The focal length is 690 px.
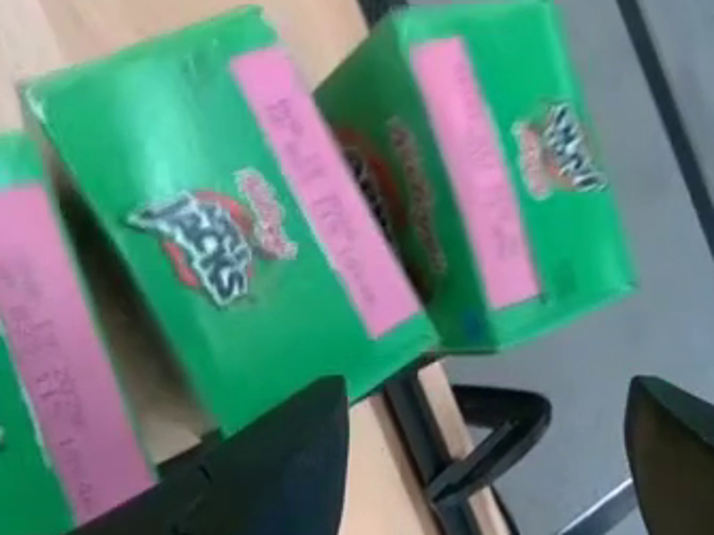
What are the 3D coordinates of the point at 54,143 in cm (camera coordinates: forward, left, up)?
(10.8, 4.5, 1.8)

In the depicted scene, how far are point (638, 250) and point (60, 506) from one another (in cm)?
167.3

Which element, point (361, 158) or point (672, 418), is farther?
point (361, 158)

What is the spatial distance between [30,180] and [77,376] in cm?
2.9

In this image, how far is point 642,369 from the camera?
61.97 inches

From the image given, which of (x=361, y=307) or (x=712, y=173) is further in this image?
(x=712, y=173)

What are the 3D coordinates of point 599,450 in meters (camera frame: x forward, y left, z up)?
(1.496, -0.549, -0.415)

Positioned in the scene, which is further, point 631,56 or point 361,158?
point 631,56

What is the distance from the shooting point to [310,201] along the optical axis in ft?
0.396

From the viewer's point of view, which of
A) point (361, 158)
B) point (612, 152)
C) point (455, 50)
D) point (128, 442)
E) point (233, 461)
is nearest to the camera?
point (233, 461)

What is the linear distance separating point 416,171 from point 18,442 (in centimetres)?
8.6

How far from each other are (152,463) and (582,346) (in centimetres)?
151.1

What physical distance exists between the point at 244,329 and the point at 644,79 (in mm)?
1800

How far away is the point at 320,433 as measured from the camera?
0.086 metres

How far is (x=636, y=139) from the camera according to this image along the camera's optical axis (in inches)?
64.74

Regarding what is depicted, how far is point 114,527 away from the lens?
6.2 cm

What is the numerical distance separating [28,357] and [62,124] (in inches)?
1.37

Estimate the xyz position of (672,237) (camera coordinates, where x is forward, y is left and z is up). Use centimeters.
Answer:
(165.9, -79.1, 7.5)

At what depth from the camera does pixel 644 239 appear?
162.2 centimetres

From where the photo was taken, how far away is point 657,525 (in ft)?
0.291

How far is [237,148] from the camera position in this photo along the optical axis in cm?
11.7

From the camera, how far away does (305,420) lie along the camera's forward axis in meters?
0.087

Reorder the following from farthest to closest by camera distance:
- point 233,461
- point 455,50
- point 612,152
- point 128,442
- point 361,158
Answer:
point 612,152 > point 361,158 > point 455,50 > point 128,442 > point 233,461
